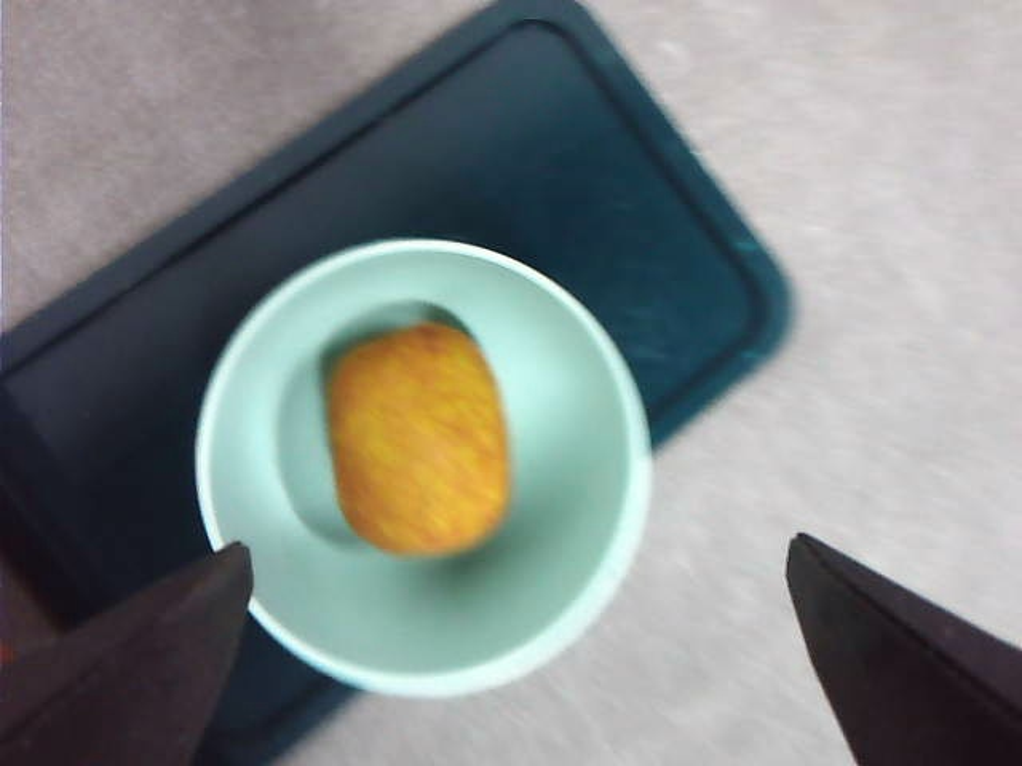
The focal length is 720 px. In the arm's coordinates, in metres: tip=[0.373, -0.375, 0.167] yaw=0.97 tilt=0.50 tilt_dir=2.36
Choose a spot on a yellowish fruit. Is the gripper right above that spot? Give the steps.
Yellowish fruit: pixel (419, 436)
Spot straight below the gripper: (497, 525)
Gap right in the image: about -0.023 m
Gap up in the image: about 0.027 m
Image right, in the arm's axes = (cos(yaw), sin(yaw)) = (cos(0.97), sin(0.97)) = (0.565, 0.825)
Image up, in the arm's axes = (-sin(yaw), cos(yaw)) = (-0.825, 0.565)
Move = gap right * image right + gap up * image up = -0.023 * (0.565, 0.825) + 0.027 * (-0.825, 0.565) = (-0.035, -0.004) m
Goal = tip + move = (0.373, -0.375) + (-0.035, -0.004) = (0.338, -0.379) m
Length of the move = sqrt((-0.035)^2 + (-0.004)^2) = 0.035 m
Lined up (within 0.02 m)? 0.035 >= 0.02, so no
